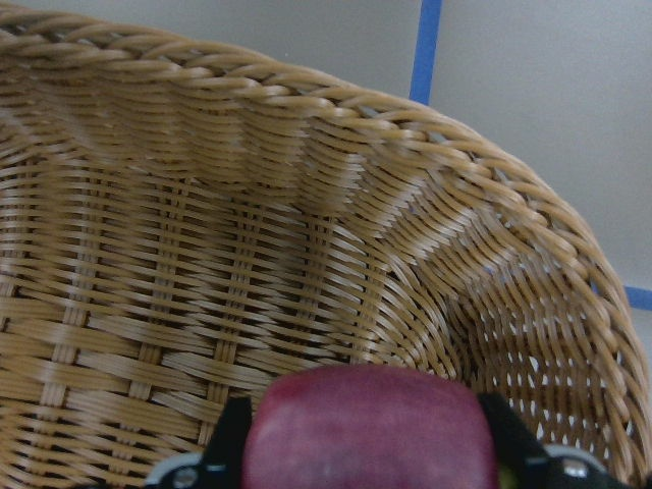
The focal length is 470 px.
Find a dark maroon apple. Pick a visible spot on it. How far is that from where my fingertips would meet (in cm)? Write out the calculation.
Where the fingertips would meet: at (362, 415), depth ≈ 16.0 cm
Dark maroon apple: at (361, 427), depth ≈ 12.8 cm
Forward = object depth - fingertip depth = 12.8 - 16.0 = -3.2 cm
Right of the fingertips ≈ -0.3 cm
Down from the fingertips ≈ -0.8 cm
Distance = √(forward² + right² + down²) = √((-3.2)² + (-0.3)² + (-0.8)²) = 3.3 cm
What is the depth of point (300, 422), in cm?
13.2
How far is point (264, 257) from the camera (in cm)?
20.8
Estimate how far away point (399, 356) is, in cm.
20.8
